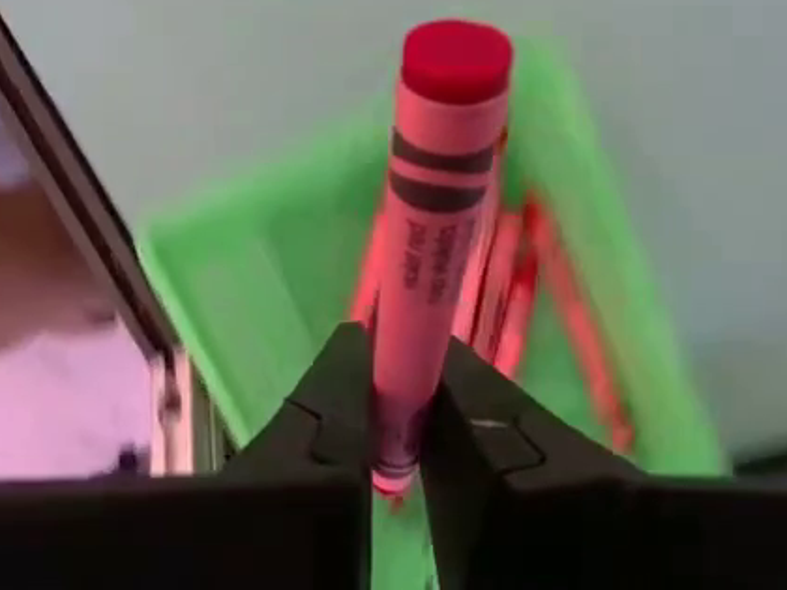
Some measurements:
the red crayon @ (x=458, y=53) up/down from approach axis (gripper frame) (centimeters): 5.4 up
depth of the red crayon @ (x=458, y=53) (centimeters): 5.1
